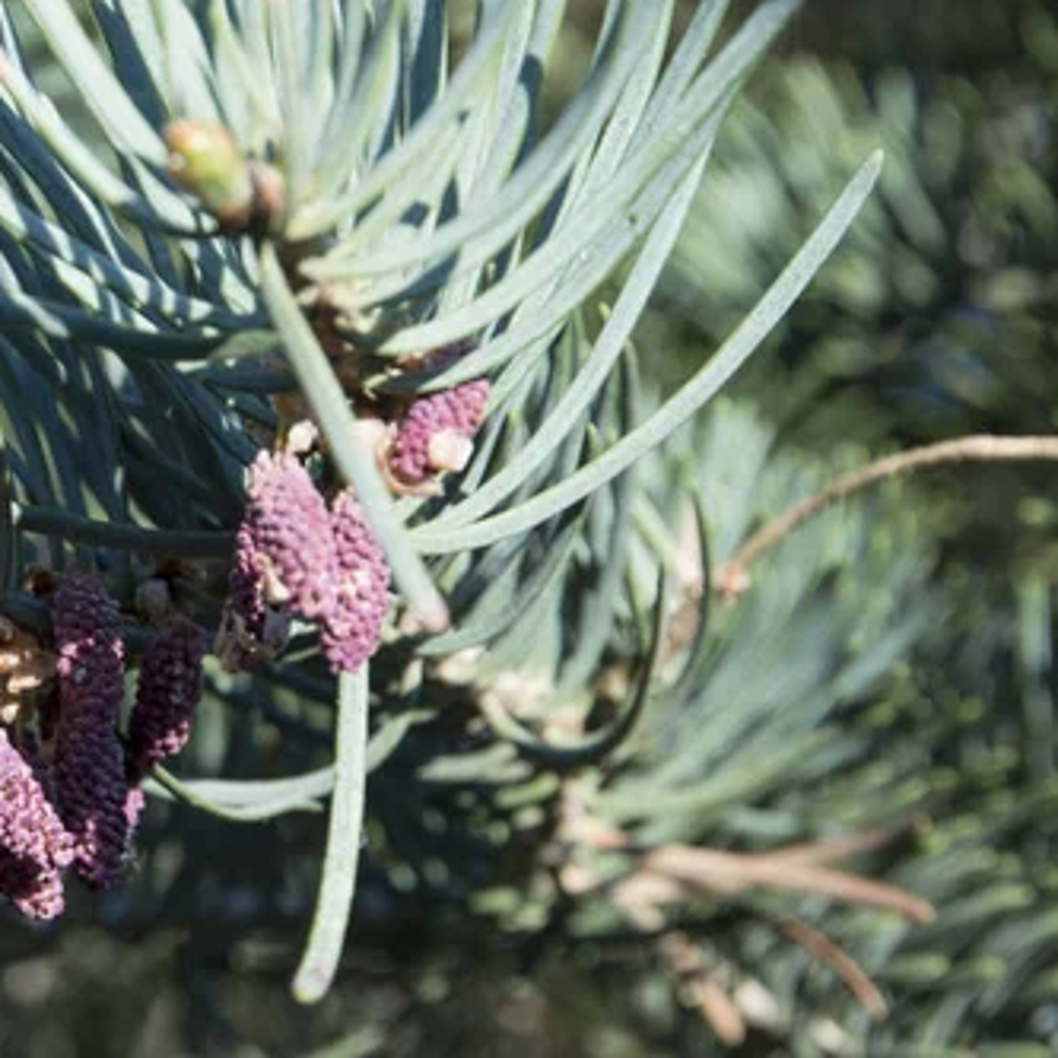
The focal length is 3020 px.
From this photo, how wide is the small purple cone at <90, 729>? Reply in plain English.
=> 0.5 cm, roughly.
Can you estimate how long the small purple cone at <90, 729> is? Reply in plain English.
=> Estimated 2.5 cm.
